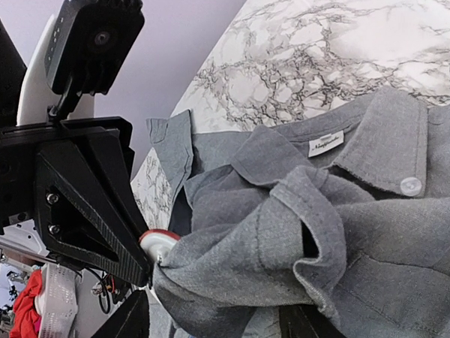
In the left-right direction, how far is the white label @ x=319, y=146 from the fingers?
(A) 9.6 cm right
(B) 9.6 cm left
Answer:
(A)
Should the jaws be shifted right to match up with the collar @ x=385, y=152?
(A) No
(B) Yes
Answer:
(B)
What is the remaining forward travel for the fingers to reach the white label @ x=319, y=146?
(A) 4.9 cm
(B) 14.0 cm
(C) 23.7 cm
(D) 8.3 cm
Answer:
(B)
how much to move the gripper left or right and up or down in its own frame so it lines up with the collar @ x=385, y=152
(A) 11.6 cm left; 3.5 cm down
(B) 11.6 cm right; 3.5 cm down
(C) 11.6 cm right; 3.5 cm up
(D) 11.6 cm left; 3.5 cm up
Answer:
(C)
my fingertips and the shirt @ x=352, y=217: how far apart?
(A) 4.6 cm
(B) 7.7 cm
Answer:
(B)
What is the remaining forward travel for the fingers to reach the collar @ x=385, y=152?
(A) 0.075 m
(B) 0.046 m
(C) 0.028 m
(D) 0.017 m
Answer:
(A)
